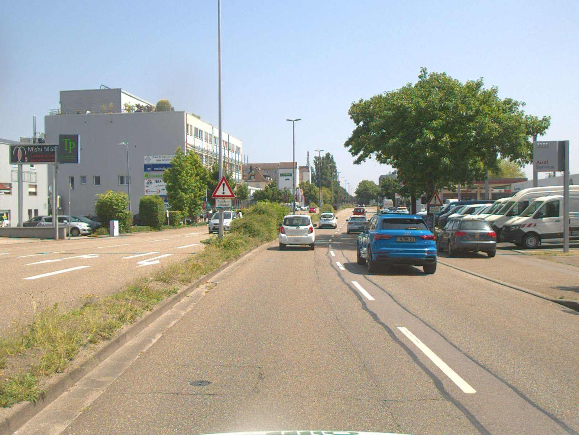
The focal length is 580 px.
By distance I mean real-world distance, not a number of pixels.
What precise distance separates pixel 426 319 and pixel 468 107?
1949cm

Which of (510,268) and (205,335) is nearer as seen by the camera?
(205,335)

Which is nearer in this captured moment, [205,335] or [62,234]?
[205,335]

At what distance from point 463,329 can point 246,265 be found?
432 inches

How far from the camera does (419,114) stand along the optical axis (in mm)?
27893

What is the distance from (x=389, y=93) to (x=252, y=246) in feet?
36.8

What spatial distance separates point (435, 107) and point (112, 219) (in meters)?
25.7

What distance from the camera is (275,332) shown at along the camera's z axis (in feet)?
25.3

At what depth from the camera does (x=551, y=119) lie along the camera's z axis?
27853mm

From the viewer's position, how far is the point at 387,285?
1336 centimetres

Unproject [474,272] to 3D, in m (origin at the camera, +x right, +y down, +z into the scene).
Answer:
(5.18, 1.48, 16.46)

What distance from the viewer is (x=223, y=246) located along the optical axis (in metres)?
20.4

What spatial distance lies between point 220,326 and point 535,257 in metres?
18.3

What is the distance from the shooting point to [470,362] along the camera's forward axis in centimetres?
623

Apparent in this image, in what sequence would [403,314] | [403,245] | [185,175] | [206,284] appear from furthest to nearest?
[185,175], [403,245], [206,284], [403,314]

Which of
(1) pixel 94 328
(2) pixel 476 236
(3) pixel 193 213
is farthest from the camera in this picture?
(3) pixel 193 213

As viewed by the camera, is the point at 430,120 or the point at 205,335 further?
the point at 430,120

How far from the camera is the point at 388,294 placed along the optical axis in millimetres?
11580

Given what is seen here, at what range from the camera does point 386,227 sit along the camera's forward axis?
15585 mm

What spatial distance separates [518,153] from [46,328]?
994 inches

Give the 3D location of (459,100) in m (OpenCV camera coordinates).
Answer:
(7.99, -5.25, 27.58)

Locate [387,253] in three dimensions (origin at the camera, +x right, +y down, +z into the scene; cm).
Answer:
(252, 90, 1508)

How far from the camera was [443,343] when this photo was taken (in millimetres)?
7143
